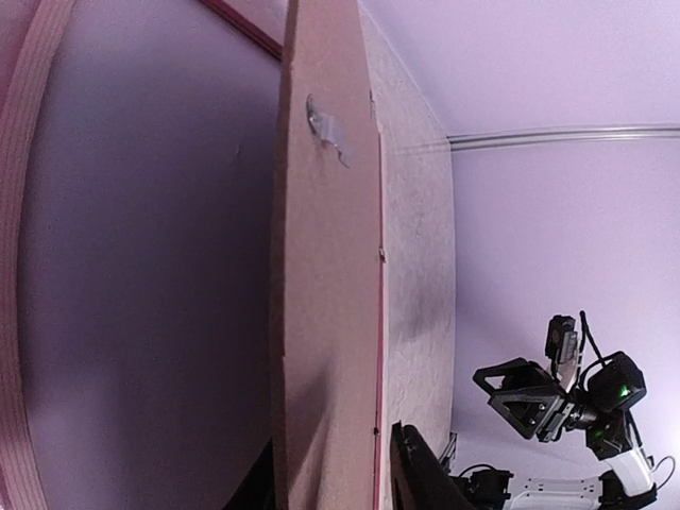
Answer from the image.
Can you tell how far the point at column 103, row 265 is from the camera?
The depth is 13.5 centimeters.
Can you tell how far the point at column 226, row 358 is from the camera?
The depth is 19.8 centimeters.
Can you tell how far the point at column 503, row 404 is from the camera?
The depth is 38.5 centimeters.
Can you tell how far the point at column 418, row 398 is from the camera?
The depth is 54.0 centimeters.
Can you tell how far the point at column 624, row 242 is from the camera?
The depth is 70.1 centimeters.
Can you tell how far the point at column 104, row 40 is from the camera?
The depth is 12.7 centimeters.
